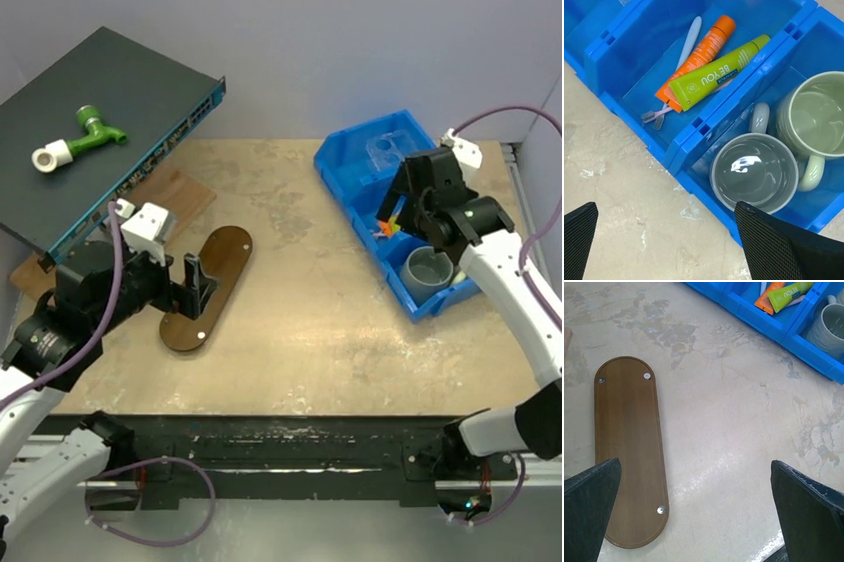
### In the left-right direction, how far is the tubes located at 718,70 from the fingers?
2.8 inches to the right.

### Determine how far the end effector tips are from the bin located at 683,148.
4.9 inches.

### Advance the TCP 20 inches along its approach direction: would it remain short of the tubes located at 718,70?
No.

